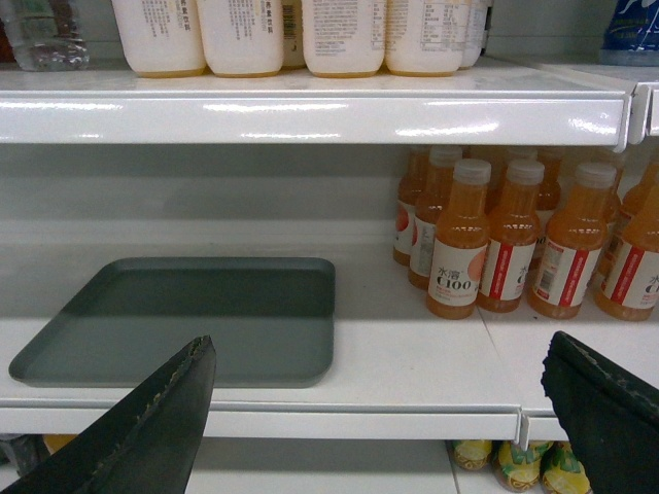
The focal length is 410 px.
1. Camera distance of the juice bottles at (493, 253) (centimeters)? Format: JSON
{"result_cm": 49.7}
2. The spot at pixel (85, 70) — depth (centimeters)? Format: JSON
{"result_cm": 38.6}
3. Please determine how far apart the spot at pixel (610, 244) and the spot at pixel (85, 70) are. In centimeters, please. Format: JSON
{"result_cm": 62.0}
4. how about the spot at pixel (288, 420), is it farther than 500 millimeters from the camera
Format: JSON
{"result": false}
